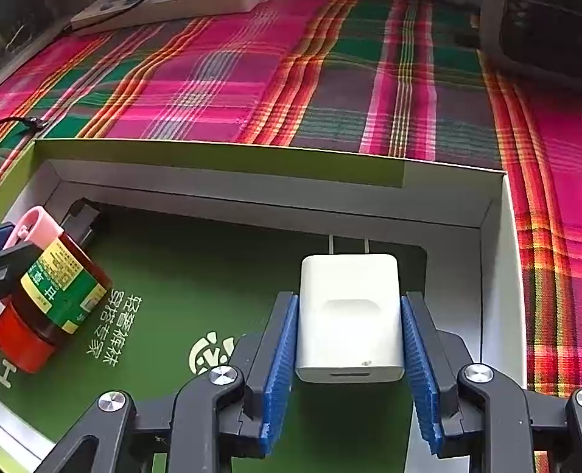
Could you check if pixel [372, 313] is closer to the camera than 200 millimeters?
Yes.
Could you check if pixel [59, 194] is closer to the camera than 500 millimeters?
Yes.
Could you check if pixel [254, 97] is closer to the camera than 90 millimeters?
No.
